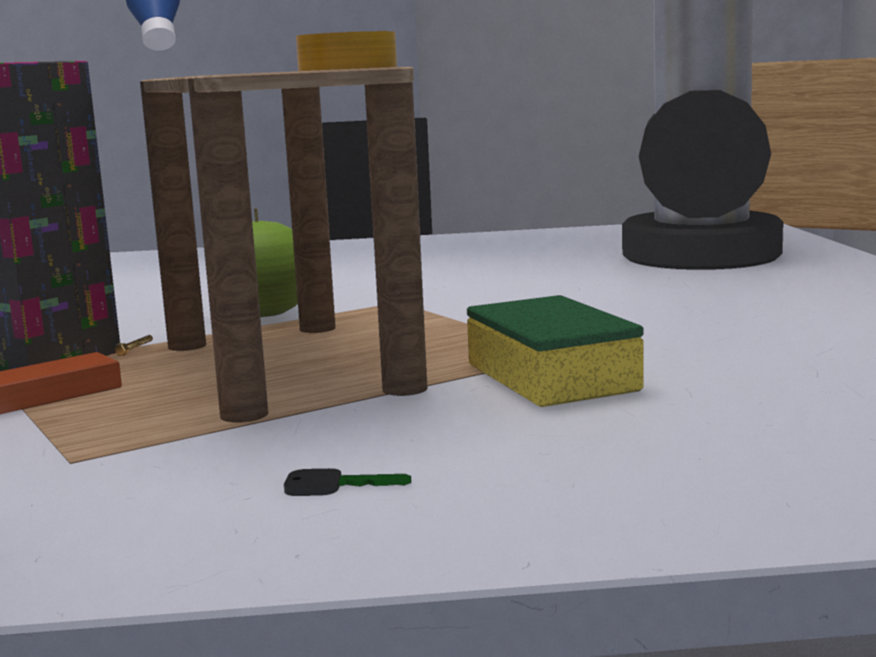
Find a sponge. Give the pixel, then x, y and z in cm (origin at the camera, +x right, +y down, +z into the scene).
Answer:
[556, 349], at (6.2, 1.1, 56.7)

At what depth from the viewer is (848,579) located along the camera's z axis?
0.384m

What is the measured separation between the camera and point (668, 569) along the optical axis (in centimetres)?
38.5

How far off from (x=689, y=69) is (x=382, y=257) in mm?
449

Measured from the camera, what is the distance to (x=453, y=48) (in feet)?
15.044

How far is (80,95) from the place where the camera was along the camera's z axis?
26.96 inches

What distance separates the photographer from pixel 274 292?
0.785m

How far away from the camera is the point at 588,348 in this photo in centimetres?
57.2

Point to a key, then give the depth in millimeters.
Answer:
(334, 481), 473 millimeters

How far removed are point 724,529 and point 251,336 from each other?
0.263 metres

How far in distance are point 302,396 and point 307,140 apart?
0.204 m

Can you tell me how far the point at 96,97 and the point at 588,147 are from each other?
193.3cm

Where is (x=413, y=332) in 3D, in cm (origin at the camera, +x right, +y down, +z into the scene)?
(-1.3, 0.2, 59.6)

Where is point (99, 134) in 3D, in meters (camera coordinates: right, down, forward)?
(-1.051, -0.602, 3.361)

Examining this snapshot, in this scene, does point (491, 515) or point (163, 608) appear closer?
point (163, 608)

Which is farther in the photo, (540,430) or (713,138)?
(713,138)

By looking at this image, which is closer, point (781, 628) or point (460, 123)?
point (781, 628)

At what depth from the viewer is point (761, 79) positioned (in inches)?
76.43

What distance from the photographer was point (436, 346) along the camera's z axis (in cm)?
70.6
